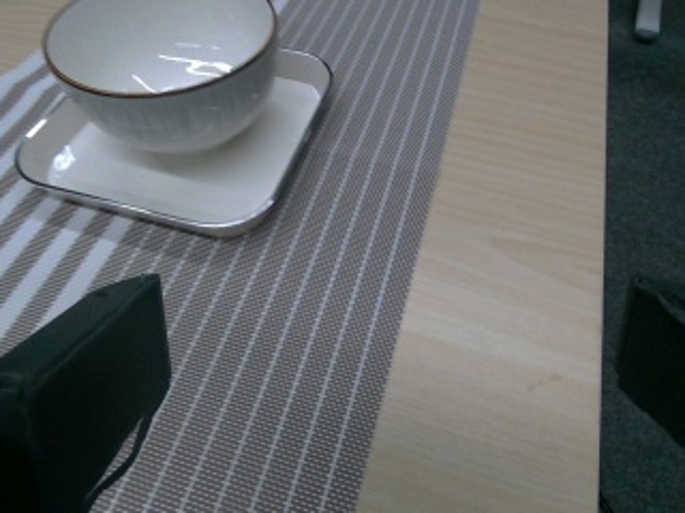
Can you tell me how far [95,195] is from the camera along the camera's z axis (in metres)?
0.247

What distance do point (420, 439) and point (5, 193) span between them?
0.851ft

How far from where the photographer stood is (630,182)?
1.143 m

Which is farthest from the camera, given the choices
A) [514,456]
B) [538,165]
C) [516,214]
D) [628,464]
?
[628,464]

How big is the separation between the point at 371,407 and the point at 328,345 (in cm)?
3.4

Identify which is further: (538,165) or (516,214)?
(538,165)

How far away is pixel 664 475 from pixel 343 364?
2.829 feet

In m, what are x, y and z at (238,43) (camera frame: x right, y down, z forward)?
(-0.057, -0.117, 0.256)

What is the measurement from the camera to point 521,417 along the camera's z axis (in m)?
0.195

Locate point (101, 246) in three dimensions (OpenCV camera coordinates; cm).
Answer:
(-12.5, -0.5, 24.4)

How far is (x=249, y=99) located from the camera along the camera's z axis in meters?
0.234

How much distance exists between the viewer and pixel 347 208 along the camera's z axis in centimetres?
25.8

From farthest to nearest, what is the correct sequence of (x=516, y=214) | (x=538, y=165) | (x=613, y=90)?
(x=613, y=90)
(x=538, y=165)
(x=516, y=214)

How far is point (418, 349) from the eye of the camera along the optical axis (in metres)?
0.213

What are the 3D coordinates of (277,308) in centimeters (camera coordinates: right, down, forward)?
(-3.1, 2.5, 22.4)

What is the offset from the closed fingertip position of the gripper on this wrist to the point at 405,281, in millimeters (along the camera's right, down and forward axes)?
(21, 6, 120)

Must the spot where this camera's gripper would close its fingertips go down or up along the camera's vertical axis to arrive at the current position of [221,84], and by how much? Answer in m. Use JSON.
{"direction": "up", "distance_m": 0.085}

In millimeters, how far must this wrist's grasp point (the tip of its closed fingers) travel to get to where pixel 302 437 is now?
107

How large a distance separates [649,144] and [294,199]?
4.290 feet

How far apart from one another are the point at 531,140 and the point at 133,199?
9.50 inches

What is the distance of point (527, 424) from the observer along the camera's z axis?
194 mm

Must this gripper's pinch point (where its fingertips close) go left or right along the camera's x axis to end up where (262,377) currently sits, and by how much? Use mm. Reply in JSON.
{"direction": "left", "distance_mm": 46}

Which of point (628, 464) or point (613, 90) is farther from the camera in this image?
point (613, 90)

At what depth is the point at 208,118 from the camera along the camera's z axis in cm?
22.6

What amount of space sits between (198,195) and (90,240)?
2.35 inches

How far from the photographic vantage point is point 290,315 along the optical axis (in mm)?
222

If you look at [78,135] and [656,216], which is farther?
[656,216]
